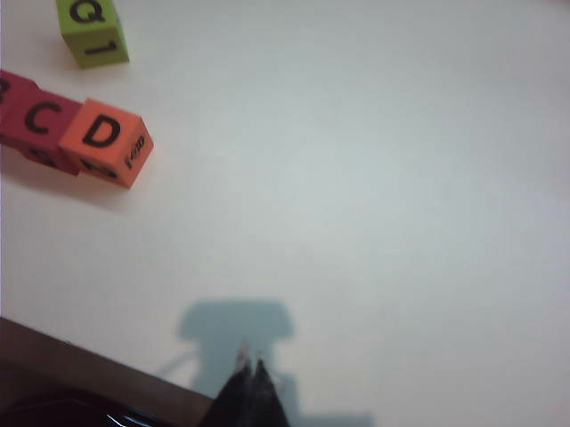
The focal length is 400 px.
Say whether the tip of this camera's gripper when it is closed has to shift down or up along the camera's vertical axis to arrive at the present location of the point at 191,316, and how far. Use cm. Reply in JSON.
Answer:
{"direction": "down", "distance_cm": 5.1}

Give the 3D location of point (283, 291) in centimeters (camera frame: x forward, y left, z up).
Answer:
(35.8, 0.6, -7.0)

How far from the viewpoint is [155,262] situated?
356 millimetres

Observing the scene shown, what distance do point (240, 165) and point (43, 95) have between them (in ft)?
0.59

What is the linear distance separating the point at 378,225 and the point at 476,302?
111 mm

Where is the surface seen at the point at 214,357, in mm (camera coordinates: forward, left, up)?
(333, 62, -119)

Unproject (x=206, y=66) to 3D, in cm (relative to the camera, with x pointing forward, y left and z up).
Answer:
(43.7, 9.0, 15.7)

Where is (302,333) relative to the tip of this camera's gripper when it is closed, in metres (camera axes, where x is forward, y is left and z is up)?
(0.251, -0.019, -0.066)

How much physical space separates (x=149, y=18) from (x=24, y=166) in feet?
0.69

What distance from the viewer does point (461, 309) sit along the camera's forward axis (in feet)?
1.21

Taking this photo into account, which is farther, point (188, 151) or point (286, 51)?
point (286, 51)

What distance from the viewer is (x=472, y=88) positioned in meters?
0.46

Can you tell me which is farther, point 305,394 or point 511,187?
point 511,187

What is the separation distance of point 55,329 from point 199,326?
115 millimetres

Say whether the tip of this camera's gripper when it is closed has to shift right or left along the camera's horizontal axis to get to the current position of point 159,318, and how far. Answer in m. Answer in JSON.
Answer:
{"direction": "left", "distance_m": 0.100}

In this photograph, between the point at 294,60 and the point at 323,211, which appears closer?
the point at 323,211

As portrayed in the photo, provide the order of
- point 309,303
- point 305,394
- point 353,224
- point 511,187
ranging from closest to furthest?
point 305,394 < point 309,303 < point 353,224 < point 511,187

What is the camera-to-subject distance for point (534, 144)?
0.44m

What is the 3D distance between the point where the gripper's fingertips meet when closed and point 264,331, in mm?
257

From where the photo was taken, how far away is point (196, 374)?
32.7 cm

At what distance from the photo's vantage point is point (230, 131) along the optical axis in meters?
0.41

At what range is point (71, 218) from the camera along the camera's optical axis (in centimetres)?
36.4

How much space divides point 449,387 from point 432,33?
1.277 feet

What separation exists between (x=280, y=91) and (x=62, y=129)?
21.2cm

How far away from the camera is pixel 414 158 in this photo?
42.0 cm

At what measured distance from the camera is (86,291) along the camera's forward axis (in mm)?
342

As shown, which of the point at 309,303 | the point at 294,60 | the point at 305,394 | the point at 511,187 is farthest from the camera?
the point at 294,60
